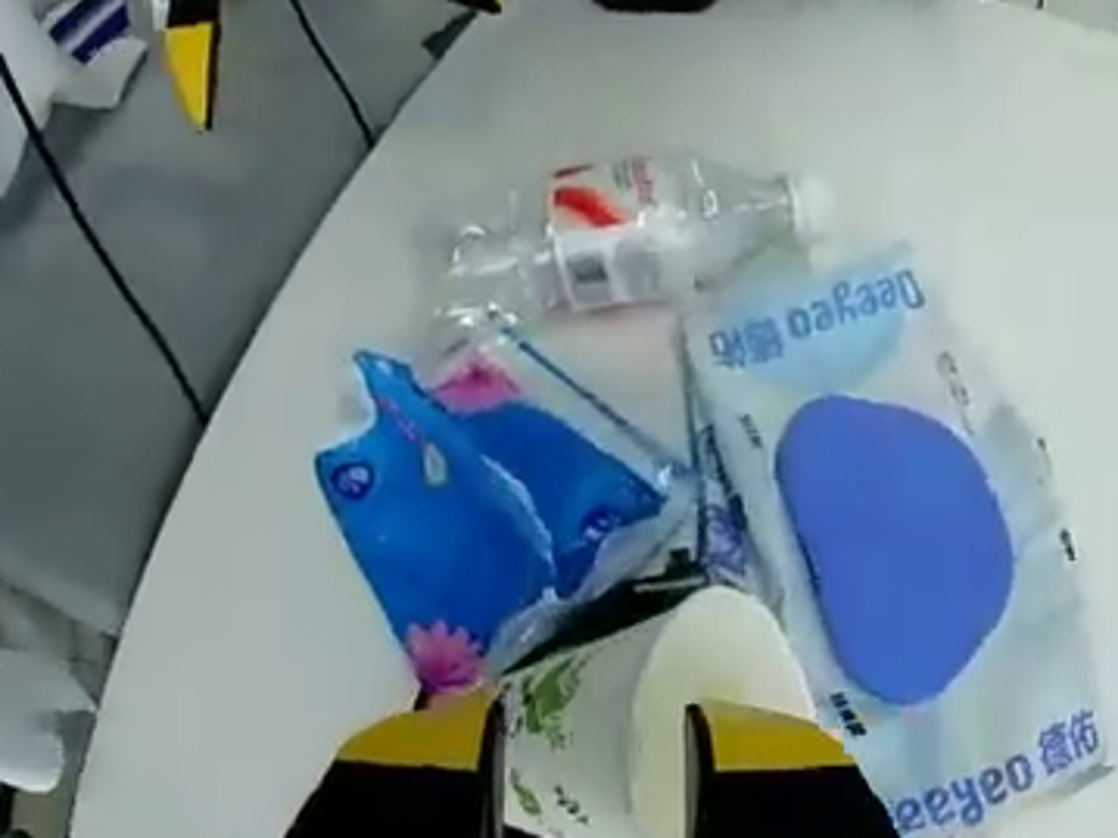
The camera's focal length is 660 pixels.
Quick one: the bottle wider than 0.08 m? (yes/no)
Answer: No.
Looking at the picture, is the paper cup down or up from the bottle? Just say which.
Answer: Down.
Against the bottle, is the paper cup nearer to or farther from the camera? Reply closer or farther.
Answer: Closer.
